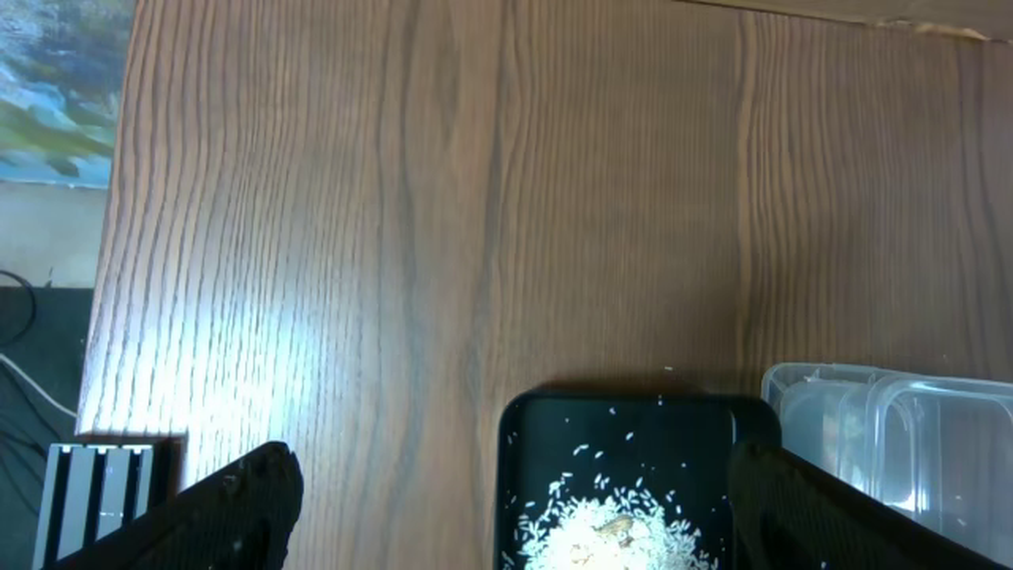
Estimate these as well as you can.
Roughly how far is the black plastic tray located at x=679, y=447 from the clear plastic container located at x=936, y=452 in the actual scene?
It comes to 8.2 inches.
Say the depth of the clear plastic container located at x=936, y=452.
I'd say 15.4 inches.
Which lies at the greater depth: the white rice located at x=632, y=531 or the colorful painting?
The colorful painting lies farther out.
